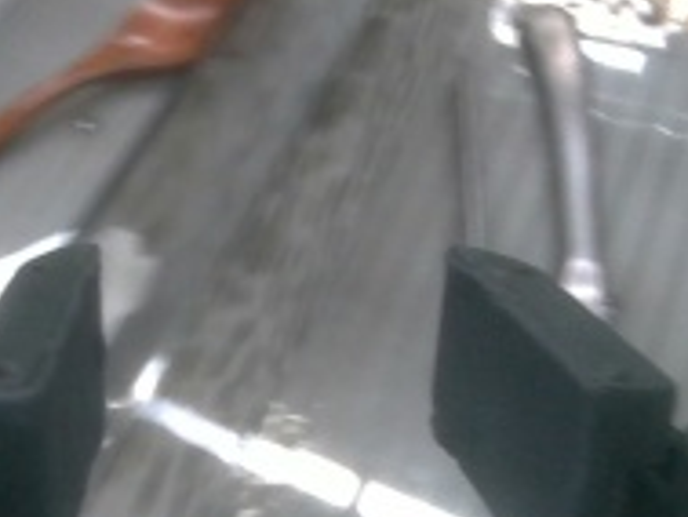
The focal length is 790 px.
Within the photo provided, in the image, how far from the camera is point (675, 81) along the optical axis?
0.277m

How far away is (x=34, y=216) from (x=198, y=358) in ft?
0.418

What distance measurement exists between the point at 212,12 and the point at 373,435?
0.159 metres

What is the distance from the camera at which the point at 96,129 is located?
0.924ft

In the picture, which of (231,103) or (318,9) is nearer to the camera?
(231,103)

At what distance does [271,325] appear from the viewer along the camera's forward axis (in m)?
0.205

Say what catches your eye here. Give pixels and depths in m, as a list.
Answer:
- metal utensil (566, 158): 0.256 m

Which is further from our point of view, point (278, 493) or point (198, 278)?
point (198, 278)

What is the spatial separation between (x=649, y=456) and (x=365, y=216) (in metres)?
0.186

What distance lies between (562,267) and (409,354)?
50mm

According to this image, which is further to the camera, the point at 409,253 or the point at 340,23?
the point at 340,23

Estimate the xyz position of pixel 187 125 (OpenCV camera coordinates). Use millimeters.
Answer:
(-40, -34, 200)

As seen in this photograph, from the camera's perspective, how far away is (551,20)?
11.23 inches

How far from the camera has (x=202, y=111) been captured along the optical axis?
0.206 metres

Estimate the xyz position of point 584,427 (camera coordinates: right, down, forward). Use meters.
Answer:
(0.020, 0.015, 0.074)

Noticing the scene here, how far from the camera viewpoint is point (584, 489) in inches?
2.93

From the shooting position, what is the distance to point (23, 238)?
25.9 cm

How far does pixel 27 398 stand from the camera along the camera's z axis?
0.065m
